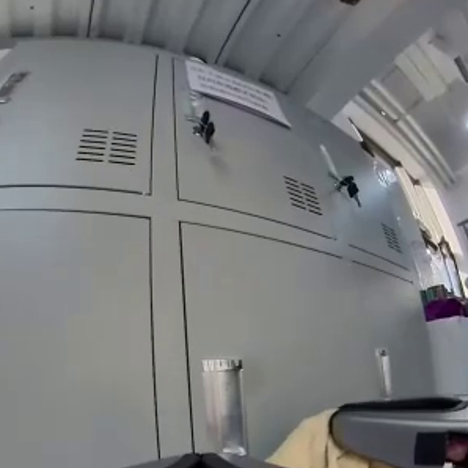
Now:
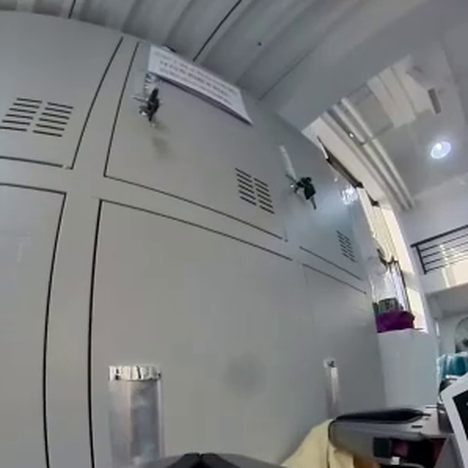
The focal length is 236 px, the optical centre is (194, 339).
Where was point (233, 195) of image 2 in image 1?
[285, 203]
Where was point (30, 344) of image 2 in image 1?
[139, 349]
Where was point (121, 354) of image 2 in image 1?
[211, 351]
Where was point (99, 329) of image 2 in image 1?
[192, 333]
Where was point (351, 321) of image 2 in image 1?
[399, 311]
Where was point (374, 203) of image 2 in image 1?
[415, 182]
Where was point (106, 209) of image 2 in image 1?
[184, 229]
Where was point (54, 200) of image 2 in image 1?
[140, 224]
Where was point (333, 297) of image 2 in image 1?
[382, 290]
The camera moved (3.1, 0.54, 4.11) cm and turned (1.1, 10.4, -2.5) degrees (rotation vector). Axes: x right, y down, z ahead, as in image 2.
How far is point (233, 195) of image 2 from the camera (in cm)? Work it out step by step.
In image 1: (285, 203)
Lens distortion: too large to triangulate
Depth by eye ~ 27.9 cm
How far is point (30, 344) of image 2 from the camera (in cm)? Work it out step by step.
In image 1: (139, 349)
Lens distortion: too large to triangulate
Depth by eye ~ 14.4 cm
